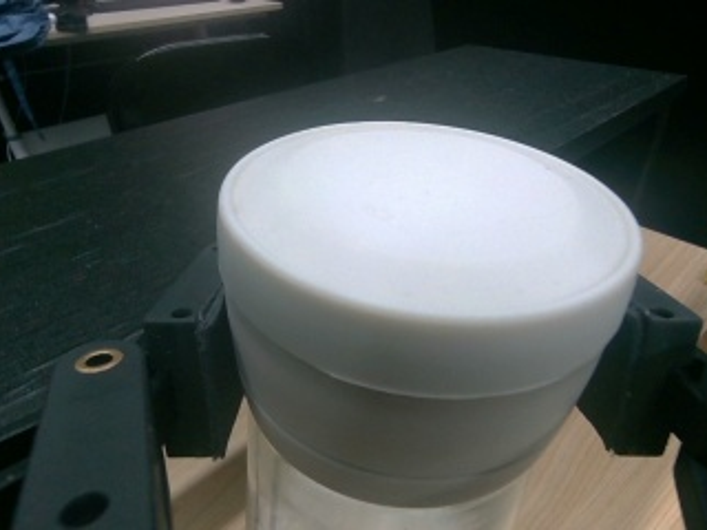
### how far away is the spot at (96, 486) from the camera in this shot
52 millimeters.

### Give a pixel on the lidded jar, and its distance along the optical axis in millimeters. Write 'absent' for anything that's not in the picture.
(427, 266), 61 millimeters

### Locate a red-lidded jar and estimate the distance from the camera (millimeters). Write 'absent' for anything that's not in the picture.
absent

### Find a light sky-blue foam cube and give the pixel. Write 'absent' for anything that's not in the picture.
absent

